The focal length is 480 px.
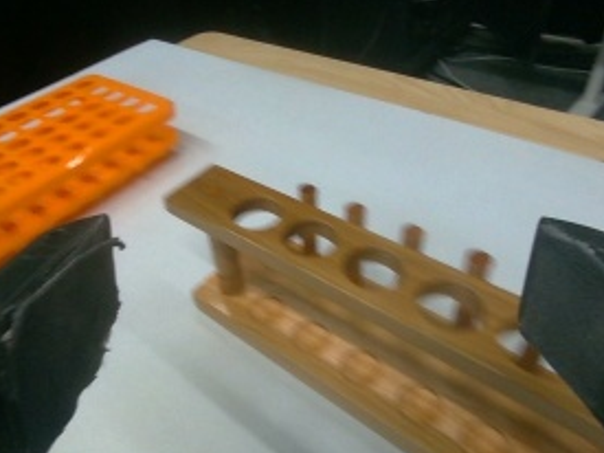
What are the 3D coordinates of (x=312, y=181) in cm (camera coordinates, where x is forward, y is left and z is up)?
(36.9, -0.8, 3.5)

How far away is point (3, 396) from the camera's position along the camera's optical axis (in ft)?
0.20

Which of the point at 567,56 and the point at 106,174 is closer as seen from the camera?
the point at 106,174

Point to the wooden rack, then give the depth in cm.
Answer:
[354, 282], 18.2 cm

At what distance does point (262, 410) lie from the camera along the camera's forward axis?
234 mm

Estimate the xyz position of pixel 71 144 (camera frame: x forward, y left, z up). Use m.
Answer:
(0.343, 0.172, 0.062)

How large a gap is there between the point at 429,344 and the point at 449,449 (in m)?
0.07

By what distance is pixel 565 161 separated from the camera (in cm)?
36.8

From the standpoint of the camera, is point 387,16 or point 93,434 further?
point 387,16

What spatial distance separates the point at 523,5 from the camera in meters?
1.58

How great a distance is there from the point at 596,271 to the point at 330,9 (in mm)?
1607

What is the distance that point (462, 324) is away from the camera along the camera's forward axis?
16.5 centimetres

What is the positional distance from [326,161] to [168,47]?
0.34 m

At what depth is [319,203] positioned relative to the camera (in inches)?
13.73

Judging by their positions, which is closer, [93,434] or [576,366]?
[576,366]

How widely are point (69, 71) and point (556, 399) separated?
1306mm

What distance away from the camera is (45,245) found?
0.08 metres

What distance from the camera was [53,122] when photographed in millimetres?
369
